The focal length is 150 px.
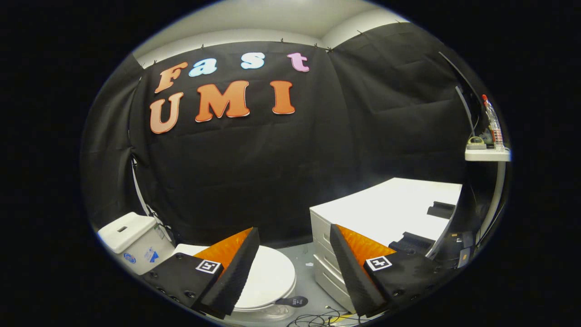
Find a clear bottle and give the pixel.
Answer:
(493, 122)

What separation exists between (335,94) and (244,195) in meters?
1.23

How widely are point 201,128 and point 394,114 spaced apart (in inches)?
52.90

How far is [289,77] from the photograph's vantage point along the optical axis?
99.3 centimetres

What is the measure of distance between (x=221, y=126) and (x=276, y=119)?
0.38 m

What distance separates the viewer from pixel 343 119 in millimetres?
1170

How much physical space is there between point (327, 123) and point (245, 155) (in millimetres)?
690

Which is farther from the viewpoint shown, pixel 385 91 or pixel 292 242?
pixel 292 242

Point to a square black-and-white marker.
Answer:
(209, 267)

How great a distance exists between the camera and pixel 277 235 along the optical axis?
3.750 feet

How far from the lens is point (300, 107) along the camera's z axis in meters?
1.04

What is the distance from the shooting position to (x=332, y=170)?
1.17 meters

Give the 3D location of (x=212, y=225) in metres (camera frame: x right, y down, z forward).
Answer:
(-0.643, 0.496, 0.955)

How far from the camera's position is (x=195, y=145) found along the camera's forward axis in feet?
2.69

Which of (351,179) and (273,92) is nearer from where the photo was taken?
(273,92)

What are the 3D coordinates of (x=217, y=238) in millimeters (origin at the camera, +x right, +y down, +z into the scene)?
(-640, 658, 987)

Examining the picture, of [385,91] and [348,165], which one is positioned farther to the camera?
[348,165]

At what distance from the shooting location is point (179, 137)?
77.2cm

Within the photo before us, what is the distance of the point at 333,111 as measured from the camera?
3.728ft
